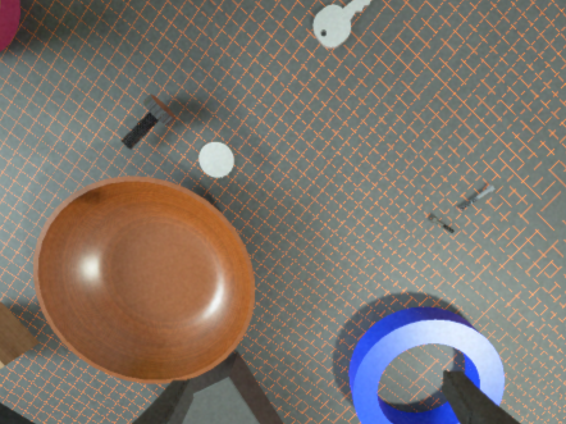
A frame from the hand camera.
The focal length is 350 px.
**how much to nudge the hand left or right for the key
Answer in centimetres. Just the number. Positive means right.**
1.7

**State the up/down offset of the bolt at pixel x=149, y=121 from the gripper's pointing line in the end effector's frame. Answer in centimetres. Just the number. Count down as positive.**
-10.2

**how far is the bowl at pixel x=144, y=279 off the gripper centerline, left or right? Answer in centimetres. Just the number. Positive means right.**
-12.3

**In which lateral direction, left or right, does the bolt at pixel x=442, y=224 sit relative to the gripper?**
right

**Should the hand be moved left or right to match up with the bolt at pixel x=477, y=197?**
right

